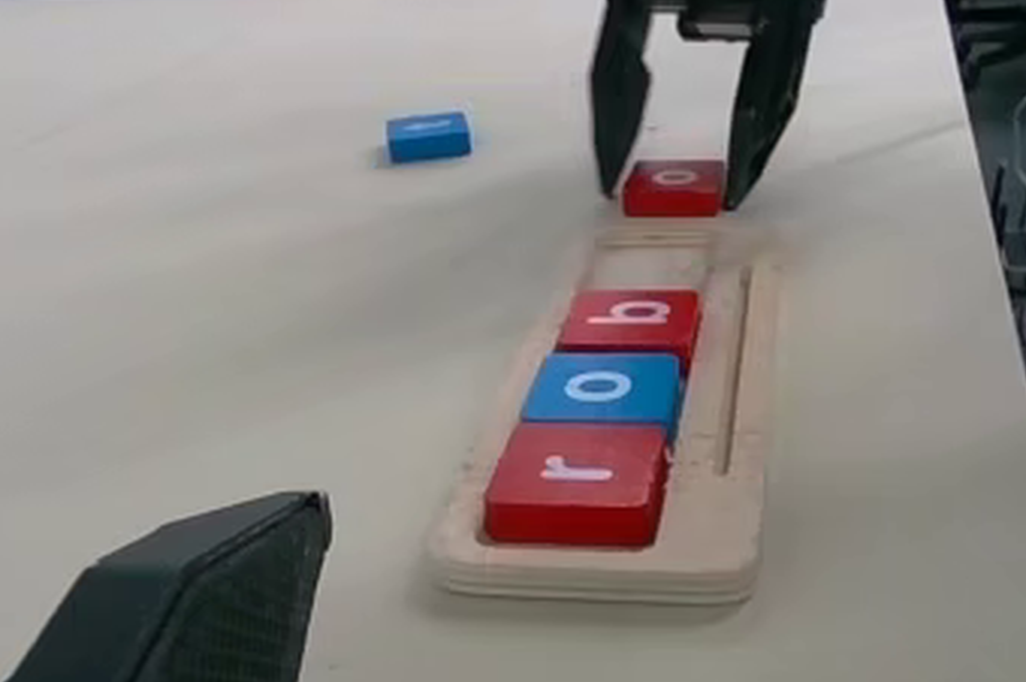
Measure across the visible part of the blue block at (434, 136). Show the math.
Real size ~ 2.9 cm
Edges: (387, 141), (468, 134)
Size in the image = sqrt((468 - 387)**2 + (141 - 134)**2) = 81 px
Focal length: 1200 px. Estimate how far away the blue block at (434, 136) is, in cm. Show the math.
Distance from the camera = focal length * real size / size in the image = 1200 * 2.9 / 81 = 43.0 cm
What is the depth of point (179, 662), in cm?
7.1
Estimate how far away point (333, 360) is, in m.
0.30
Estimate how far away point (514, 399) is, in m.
0.26
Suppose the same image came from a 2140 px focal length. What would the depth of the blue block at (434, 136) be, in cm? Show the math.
Distance from the camera = focal length * real size / size in the image = 2140 * 2.9 / 81 = 76.6 cm
